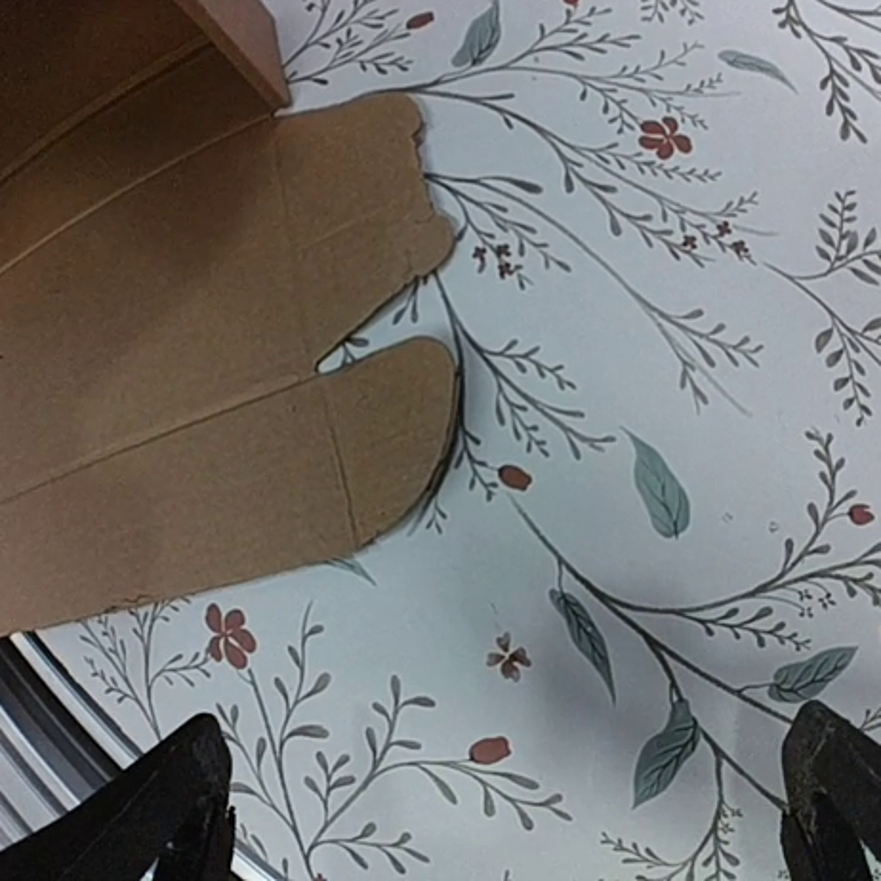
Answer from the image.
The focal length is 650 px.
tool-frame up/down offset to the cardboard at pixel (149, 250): Up: 58 millimeters
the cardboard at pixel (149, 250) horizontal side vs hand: Left
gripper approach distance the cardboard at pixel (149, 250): 134 millimeters
